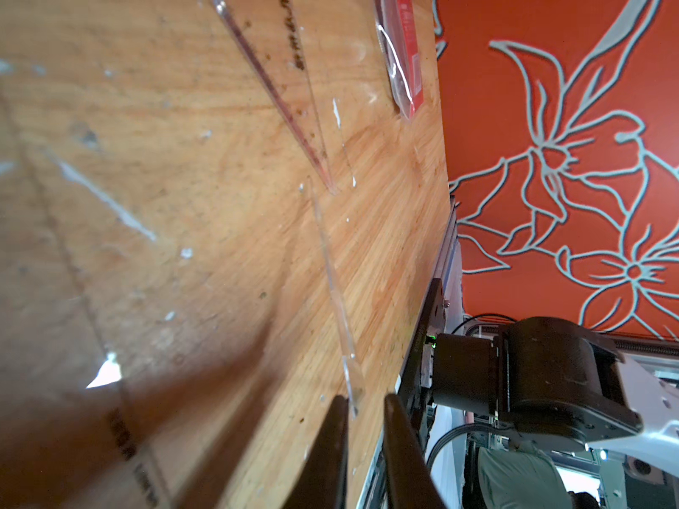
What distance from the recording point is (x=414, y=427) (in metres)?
0.229

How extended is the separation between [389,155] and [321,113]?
87 mm

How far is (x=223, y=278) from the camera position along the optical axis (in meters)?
0.087

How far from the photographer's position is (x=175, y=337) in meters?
0.075

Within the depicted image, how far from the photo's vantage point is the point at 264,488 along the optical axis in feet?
0.335

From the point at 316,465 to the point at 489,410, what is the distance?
0.219m

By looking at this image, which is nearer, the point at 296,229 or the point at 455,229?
the point at 296,229

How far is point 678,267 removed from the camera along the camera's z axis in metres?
0.393

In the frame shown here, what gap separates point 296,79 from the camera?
0.113 m

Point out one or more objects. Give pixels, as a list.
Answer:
- clear ruler (332, 287)

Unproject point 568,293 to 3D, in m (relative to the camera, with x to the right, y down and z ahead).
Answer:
(0.420, 0.067, 0.489)

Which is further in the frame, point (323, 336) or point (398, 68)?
point (398, 68)

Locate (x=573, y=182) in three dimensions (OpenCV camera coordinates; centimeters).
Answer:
(36.0, -10.4, 40.5)

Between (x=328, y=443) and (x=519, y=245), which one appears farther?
(x=519, y=245)

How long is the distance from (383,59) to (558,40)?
32.3 cm

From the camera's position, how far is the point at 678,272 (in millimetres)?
396

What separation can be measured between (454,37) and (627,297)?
49.1 centimetres

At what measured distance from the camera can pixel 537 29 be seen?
34.3cm
